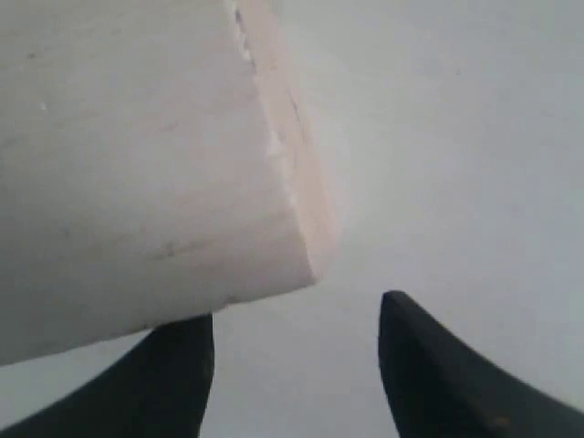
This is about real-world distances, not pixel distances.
**Distance, point (388, 113) to point (339, 423)?**
12cm

**Could you tell me how far apart point (362, 15) and point (261, 311) really are?**
12cm

**At what distance from the camera does point (417, 95) appear?**
16cm

